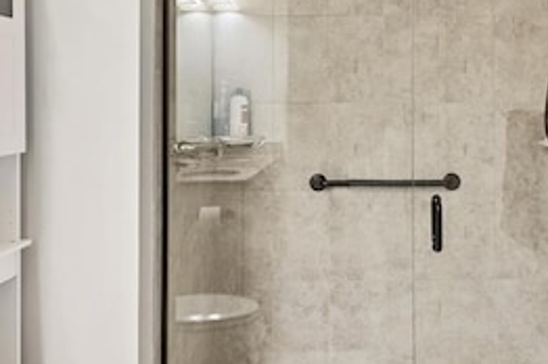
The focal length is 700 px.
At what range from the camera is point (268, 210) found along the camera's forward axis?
2.53 metres

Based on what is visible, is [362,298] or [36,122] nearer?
[36,122]

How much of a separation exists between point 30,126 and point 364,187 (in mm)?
1094

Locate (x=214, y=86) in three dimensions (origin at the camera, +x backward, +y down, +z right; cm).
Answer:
(-232, -32, -19)

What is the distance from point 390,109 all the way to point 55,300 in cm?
119

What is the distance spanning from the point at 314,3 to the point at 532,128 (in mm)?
885

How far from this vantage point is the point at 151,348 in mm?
2135

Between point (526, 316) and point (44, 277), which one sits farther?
point (526, 316)

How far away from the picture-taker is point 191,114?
7.45 ft

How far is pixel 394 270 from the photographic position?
8.22 feet

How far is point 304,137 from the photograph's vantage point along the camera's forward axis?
2434mm

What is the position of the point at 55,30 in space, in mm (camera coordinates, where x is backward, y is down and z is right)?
(-1981, -425, -599)

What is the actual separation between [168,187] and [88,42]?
1.66 feet

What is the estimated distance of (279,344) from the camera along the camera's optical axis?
8.60ft

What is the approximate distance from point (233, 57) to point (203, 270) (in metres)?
0.72

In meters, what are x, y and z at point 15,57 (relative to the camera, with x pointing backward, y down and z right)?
(-1.89, -0.33, -0.67)

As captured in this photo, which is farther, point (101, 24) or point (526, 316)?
point (526, 316)

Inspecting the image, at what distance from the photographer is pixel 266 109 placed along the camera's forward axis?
7.82 feet

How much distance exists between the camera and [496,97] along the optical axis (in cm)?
239

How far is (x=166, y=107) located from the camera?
219 centimetres

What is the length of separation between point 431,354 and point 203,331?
0.81 metres
